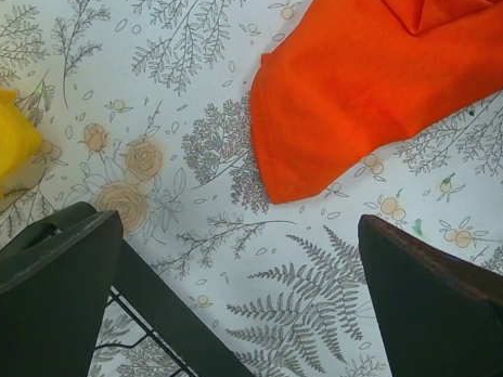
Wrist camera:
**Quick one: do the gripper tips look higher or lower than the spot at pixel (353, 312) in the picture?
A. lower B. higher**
B

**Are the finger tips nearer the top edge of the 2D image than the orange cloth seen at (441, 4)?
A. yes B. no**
B

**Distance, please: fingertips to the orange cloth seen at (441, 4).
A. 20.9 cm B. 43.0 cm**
A

